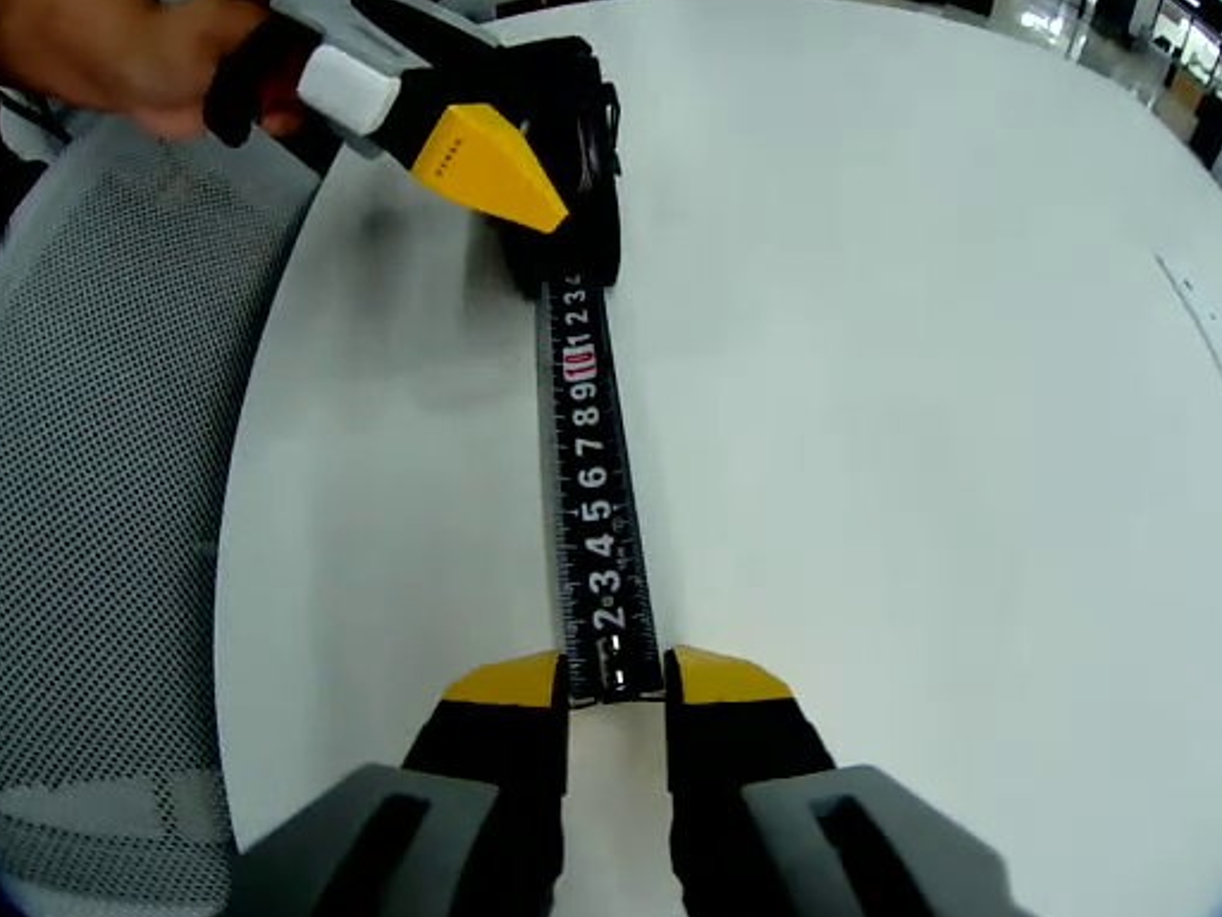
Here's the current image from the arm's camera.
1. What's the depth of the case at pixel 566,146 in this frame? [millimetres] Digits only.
149
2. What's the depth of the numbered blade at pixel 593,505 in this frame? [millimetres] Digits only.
133
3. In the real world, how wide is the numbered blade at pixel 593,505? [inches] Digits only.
0.9
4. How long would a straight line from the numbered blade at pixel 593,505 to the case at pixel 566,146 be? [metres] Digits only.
0.114
